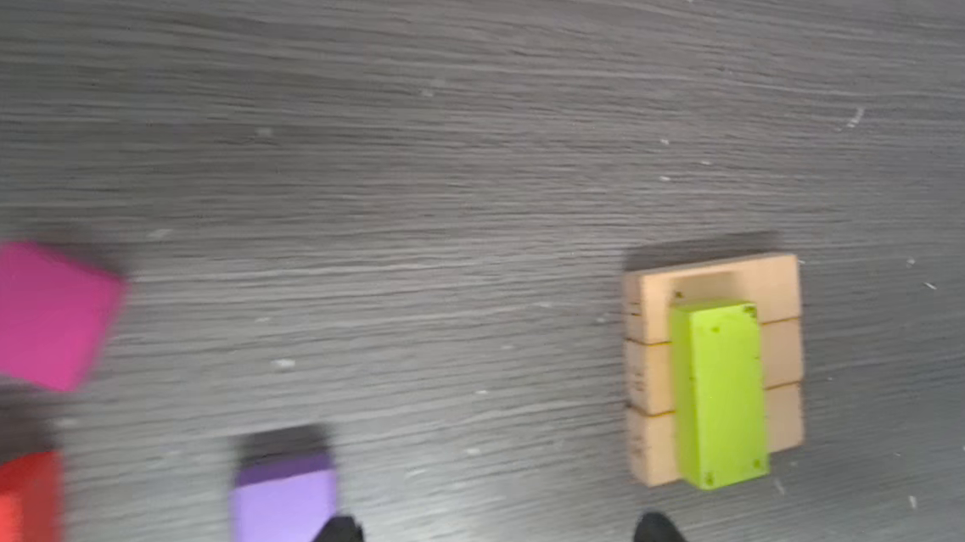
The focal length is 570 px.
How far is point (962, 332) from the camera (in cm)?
29.1
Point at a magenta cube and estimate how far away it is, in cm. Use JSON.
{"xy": [39, 314], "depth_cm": 15.2}
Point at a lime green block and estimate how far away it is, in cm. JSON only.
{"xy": [718, 377], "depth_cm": 20.6}
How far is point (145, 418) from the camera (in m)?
0.172
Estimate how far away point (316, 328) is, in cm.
18.9
